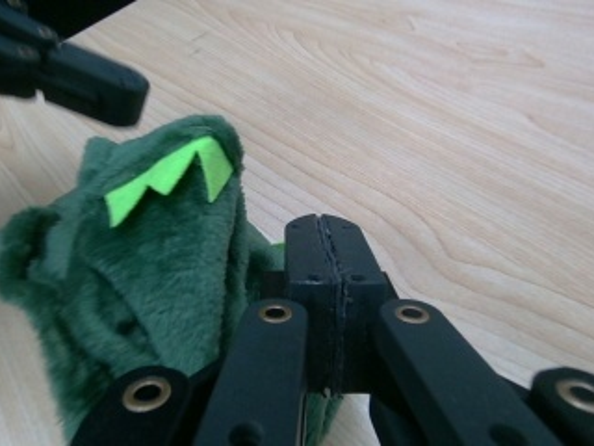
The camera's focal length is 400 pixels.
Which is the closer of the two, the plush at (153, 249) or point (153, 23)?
the plush at (153, 249)
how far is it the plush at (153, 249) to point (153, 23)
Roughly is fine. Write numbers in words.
three hundred ninety-seven millimetres
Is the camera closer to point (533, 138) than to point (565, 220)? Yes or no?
no
